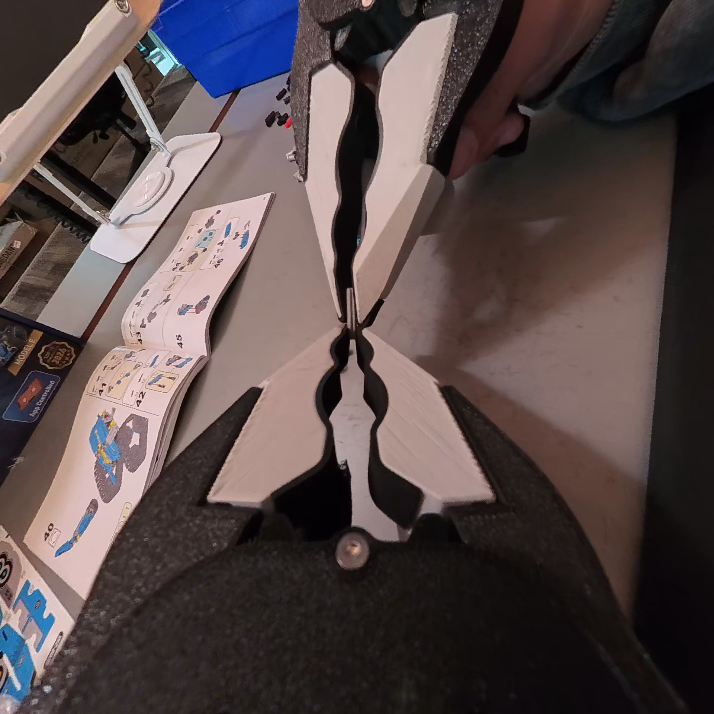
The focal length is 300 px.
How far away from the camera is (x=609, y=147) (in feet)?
0.593

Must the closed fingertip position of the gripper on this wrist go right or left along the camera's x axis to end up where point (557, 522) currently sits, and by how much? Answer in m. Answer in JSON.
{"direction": "right", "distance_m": 0.040}

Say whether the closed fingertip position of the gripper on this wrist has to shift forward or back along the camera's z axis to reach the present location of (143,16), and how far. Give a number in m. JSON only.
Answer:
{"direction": "forward", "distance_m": 0.156}

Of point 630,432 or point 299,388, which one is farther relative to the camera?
point 630,432

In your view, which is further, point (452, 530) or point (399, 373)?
point (399, 373)

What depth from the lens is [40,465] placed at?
29.5cm

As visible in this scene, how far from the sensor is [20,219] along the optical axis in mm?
2798

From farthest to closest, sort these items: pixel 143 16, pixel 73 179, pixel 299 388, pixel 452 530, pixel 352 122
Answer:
pixel 73 179, pixel 143 16, pixel 352 122, pixel 299 388, pixel 452 530

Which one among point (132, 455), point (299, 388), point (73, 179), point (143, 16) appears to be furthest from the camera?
point (73, 179)

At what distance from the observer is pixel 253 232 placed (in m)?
0.296

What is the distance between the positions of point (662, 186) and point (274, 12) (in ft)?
1.463

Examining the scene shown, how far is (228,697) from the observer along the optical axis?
3.8 centimetres

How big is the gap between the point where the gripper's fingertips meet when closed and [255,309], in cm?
13.7

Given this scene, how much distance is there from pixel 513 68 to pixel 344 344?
0.123m

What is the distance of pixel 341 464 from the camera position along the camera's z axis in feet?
0.570

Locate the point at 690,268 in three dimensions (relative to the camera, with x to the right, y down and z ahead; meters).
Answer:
(0.146, -0.039, 0.132)

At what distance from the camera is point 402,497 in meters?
0.069

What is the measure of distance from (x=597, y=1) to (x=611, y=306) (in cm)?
12.2

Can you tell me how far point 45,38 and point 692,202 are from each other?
508mm

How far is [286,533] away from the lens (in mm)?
57

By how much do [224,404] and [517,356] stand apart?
0.202 meters

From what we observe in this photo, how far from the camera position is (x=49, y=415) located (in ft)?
1.063

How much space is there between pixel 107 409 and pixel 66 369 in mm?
142

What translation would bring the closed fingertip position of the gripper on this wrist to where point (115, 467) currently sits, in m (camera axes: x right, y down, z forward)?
(-0.192, 0.102, 0.085)

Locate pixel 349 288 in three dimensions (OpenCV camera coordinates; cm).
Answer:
(-0.3, -3.1, 13.6)

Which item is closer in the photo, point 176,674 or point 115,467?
point 176,674

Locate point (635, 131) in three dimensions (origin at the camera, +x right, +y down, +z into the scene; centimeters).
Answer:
(16.5, -13.3, 17.7)
